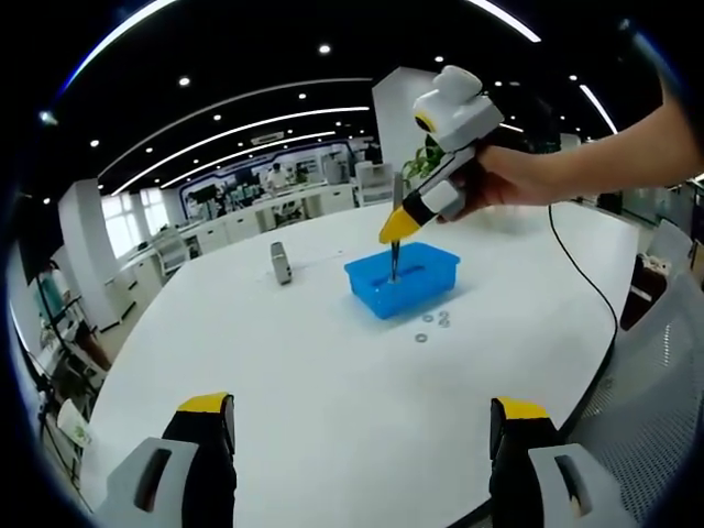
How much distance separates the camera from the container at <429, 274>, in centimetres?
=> 34.1 centimetres
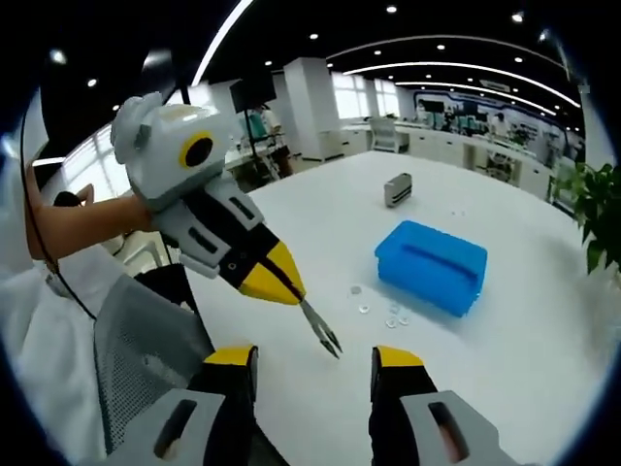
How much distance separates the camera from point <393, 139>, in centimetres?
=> 242.0 centimetres
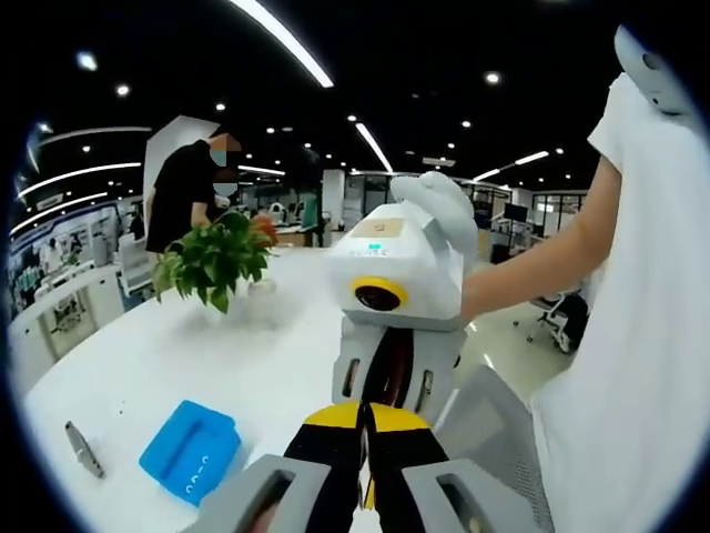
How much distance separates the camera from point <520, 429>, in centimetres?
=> 19.6 centimetres
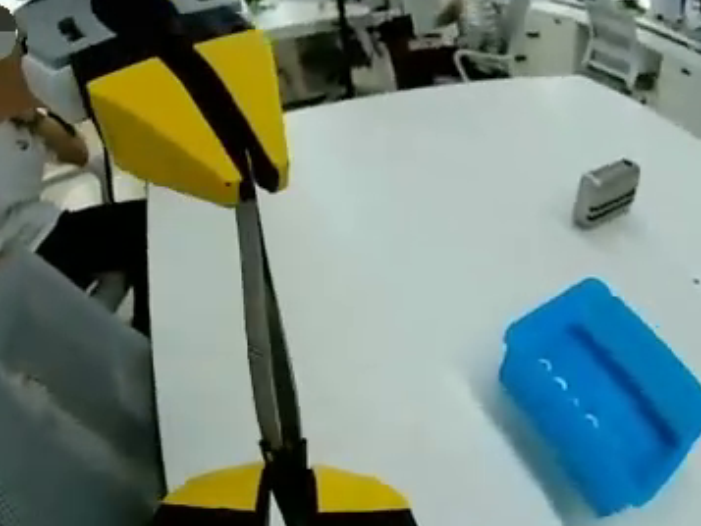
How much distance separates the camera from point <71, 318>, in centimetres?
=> 27.9 centimetres
